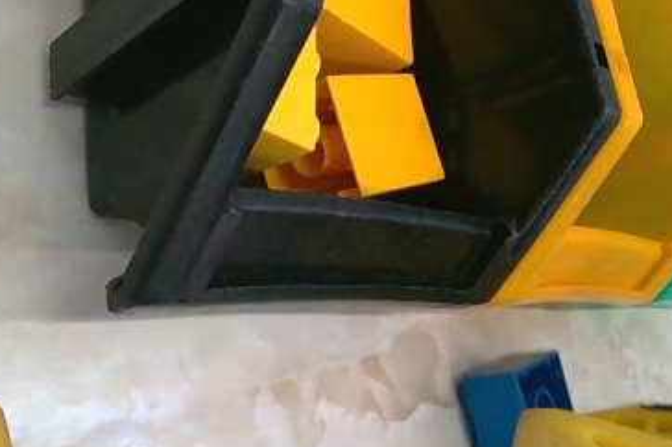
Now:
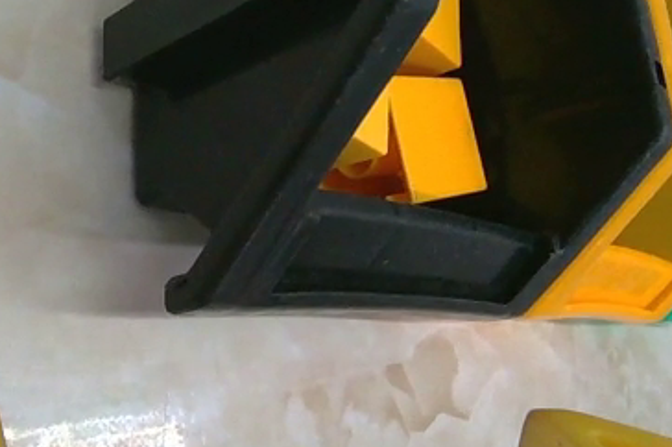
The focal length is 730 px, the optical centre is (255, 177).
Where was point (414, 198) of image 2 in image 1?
[363, 192]
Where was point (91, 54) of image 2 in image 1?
[40, 76]
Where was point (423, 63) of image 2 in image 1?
[372, 62]
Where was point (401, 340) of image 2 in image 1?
[377, 333]
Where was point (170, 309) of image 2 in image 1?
[112, 309]
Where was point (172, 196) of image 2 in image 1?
[120, 205]
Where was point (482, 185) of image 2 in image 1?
[439, 175]
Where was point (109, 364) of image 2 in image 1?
[70, 367]
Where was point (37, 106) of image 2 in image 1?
out of view
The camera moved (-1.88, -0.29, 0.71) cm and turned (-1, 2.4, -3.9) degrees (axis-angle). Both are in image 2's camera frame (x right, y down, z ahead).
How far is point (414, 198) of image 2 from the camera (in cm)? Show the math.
Same point in image 1: (363, 192)
Lens distortion: small
Corrected for the turn = (363, 192) rotated by (1, -2.4, 3.9) degrees = (331, 185)
Disparity in x = 331 − 414 = -83 px
Pixels from centre = 331 − 255 = 76 px
Depth = (focal length × move right − pixels from centre × move ahead) / disparity = (730 × (-1.88) − 76 × 0.71) / (-83) = (-1372.4 − 53.96) / (-83) = -1426.36 / (-83) = 17.2 cm
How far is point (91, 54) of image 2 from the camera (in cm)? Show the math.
Same point in image 1: (40, 76)
Lens distortion: small
Corrected for the turn = (40, 76) rotated by (1, -2.4, 3.9) degrees = (14, 46)
Disparity in x = 14 − 91 = -77 px
Pixels from centre = 14 − 255 = -241 px
Depth = (focal length × move right − pixels from centre × move ahead) / disparity = (730 × (-1.88) − (-241) × 0.71) / (-77) = (-1372.4 − (-171.11)) / (-77) = -1201.29 / (-77) = 15.6 cm
